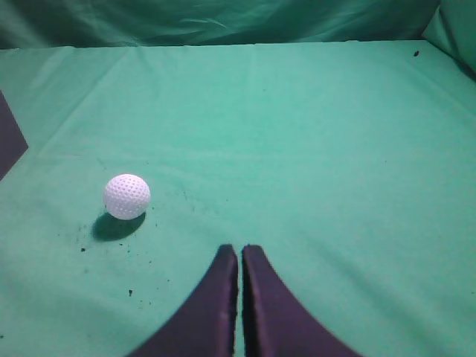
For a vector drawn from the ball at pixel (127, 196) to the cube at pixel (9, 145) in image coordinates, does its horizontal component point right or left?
left
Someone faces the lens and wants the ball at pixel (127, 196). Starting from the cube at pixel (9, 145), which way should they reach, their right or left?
left
